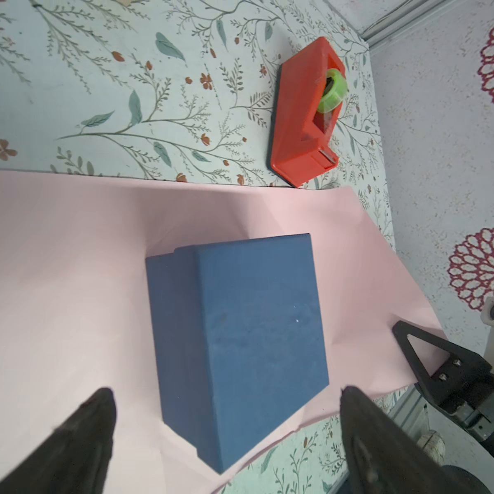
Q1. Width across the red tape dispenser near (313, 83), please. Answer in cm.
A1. I'd say 7.7cm.

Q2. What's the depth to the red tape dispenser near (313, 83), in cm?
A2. About 32.3cm.

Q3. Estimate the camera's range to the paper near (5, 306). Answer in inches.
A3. The camera is 6.5in from the paper near (5, 306).

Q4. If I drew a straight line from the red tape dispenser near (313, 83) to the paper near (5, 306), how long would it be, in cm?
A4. I'd say 35.1cm.

